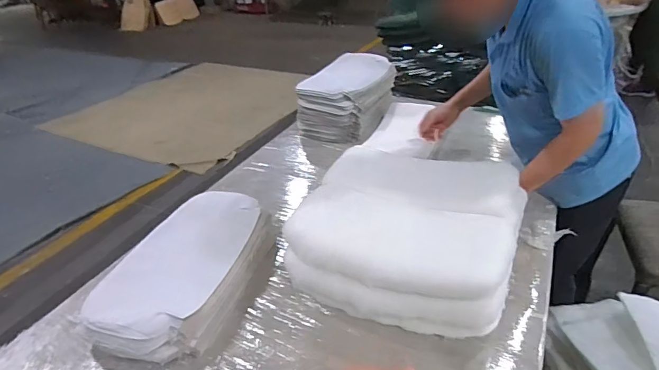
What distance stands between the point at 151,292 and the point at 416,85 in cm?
226.4

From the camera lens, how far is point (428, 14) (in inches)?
42.22

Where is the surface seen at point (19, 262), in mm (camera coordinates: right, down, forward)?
(-1692, 426, 2308)

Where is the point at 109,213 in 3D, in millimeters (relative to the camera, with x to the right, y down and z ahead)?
(-1316, 173, 2529)

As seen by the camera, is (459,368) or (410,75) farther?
(410,75)

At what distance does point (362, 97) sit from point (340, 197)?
628 millimetres

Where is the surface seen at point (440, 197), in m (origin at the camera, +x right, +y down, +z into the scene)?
(0.274, 0.031, 1.038)

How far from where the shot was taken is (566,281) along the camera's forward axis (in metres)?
1.319

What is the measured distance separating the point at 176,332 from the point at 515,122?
0.962 m

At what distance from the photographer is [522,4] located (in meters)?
0.924

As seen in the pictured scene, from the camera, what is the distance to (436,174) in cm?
104.8

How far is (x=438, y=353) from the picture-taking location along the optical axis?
82.1 centimetres

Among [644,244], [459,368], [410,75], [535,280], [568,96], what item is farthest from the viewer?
[410,75]

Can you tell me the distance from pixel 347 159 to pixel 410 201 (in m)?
0.202

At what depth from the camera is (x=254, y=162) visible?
156.8cm

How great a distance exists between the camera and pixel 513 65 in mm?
1002

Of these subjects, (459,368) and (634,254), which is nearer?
(459,368)

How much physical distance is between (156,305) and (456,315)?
2.129 feet

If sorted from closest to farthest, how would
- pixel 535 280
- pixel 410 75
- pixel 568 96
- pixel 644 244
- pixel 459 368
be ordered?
pixel 459 368 < pixel 568 96 < pixel 535 280 < pixel 644 244 < pixel 410 75

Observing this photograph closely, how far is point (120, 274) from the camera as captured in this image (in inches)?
38.12

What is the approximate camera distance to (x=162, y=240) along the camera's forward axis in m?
1.047

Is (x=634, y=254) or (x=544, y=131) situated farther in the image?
(x=634, y=254)

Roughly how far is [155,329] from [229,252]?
28.8cm
